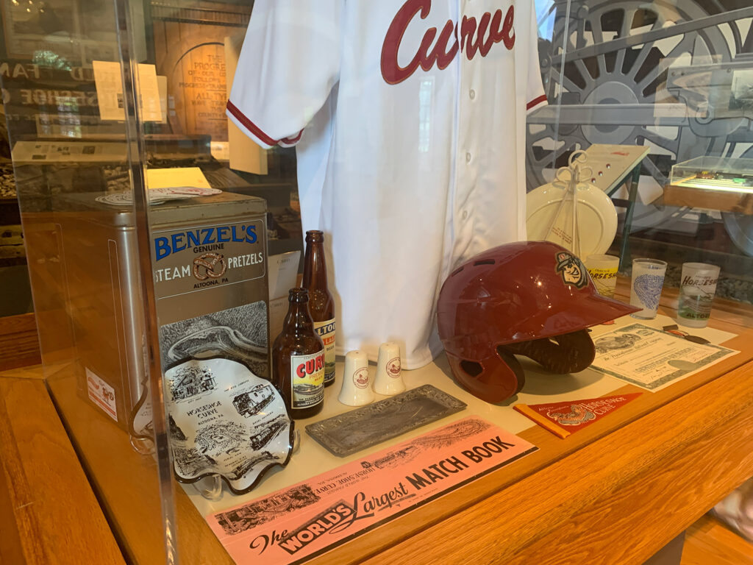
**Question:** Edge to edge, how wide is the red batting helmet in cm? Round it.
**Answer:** 21 cm

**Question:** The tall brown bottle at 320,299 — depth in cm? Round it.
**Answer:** 115 cm

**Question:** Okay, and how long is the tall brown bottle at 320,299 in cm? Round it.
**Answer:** 24 cm

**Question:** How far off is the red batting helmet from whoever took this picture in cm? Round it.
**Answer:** 108 cm

